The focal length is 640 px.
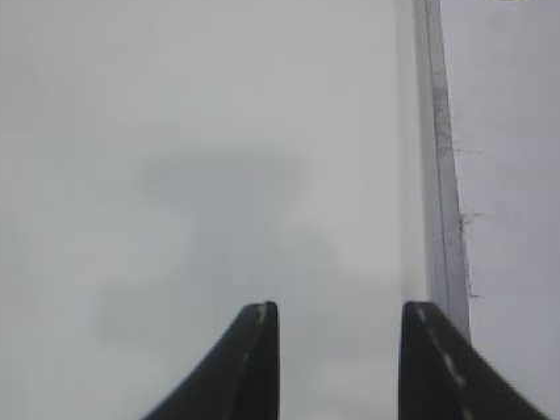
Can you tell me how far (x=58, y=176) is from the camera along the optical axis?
0.406 m

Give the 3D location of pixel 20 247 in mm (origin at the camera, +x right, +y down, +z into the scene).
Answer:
(-144, 20, 377)

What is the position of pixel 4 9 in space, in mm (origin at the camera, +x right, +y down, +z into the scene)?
(-209, -153, 506)

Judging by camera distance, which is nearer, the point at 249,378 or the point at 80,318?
the point at 249,378

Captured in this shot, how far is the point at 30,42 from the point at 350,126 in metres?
0.243

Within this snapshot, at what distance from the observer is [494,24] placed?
1.535 feet

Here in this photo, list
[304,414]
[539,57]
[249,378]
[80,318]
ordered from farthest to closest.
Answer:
[539,57] > [80,318] > [304,414] > [249,378]

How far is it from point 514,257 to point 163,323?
0.193 metres

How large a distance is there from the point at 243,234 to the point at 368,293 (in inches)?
3.15

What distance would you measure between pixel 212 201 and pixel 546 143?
0.695ft

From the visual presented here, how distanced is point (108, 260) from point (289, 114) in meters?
0.150

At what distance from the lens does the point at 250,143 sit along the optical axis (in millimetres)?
418

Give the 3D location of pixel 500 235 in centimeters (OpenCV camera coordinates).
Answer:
(12.5, 1.5, 36.1)

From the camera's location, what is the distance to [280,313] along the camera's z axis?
0.346 m

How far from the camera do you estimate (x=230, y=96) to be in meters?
0.443

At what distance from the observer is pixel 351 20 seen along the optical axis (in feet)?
1.603

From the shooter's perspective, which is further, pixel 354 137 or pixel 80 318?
pixel 354 137

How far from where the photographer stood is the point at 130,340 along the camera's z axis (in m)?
0.341

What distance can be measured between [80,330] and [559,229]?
0.266 m

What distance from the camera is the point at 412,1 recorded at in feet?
1.638

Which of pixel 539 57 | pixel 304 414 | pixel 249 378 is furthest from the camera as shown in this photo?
pixel 539 57

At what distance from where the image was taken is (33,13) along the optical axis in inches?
19.76
